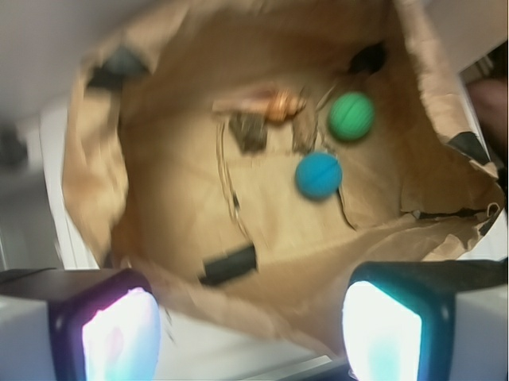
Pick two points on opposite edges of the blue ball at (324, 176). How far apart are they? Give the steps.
Physical size ≈ 3.8 cm
Endpoints: (295, 176), (341, 176)
Apparent size = 341 - 295 = 46 px
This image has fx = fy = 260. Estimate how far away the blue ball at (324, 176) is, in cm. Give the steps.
Distance = focal length × physical size / apparent size = 260 × 3.8 / 46 = 21.5 cm
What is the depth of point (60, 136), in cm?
24.5
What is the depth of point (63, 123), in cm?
24.6
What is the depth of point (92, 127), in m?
0.137
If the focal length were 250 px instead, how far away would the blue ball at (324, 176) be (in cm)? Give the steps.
Distance = focal length × physical size / apparent size = 250 × 3.8 / 46 = 20.7 cm
